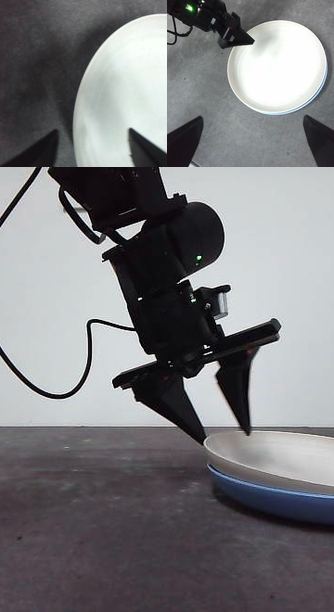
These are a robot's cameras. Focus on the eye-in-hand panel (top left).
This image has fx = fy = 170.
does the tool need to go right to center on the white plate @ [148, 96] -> yes
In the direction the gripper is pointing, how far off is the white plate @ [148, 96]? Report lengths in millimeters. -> The forward offset of the white plate @ [148, 96] from the gripper's fingertips along the tool axis is 71 millimeters.
